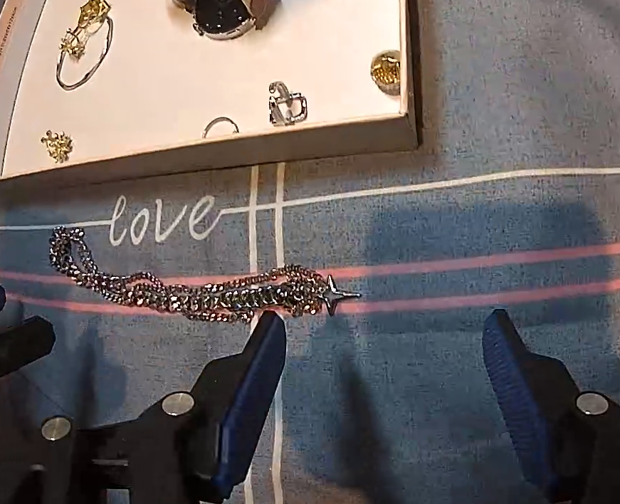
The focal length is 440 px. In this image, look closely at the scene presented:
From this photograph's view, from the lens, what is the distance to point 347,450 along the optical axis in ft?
0.525

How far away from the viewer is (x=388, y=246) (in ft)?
0.539

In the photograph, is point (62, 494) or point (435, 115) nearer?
point (62, 494)

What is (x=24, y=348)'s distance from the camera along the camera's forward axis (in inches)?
6.51

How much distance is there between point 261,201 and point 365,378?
0.085 metres

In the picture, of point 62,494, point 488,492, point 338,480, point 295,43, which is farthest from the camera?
point 295,43

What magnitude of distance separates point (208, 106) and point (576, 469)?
0.197 m

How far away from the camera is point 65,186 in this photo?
0.224 meters

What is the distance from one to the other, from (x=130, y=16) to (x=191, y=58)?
70 millimetres

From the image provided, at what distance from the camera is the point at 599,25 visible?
137mm

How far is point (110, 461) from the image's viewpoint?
0.074 meters

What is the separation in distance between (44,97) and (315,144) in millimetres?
217

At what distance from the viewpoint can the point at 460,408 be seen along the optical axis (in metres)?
0.147

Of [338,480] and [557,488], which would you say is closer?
[557,488]

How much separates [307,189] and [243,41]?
0.272 ft

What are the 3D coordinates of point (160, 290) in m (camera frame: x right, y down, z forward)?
(-0.071, 0.019, 0.200)

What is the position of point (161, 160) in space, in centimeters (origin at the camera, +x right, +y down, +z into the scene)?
(-6.5, -3.7, 17.8)

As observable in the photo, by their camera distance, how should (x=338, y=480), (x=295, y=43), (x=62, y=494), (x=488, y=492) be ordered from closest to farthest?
(x=62, y=494) → (x=488, y=492) → (x=338, y=480) → (x=295, y=43)

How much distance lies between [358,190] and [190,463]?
0.124 metres

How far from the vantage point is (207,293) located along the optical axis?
19.3 cm

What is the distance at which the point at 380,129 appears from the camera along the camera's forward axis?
0.466 feet

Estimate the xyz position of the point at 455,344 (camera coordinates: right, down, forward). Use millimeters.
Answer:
(52, 34, 151)

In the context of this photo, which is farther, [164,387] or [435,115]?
[164,387]
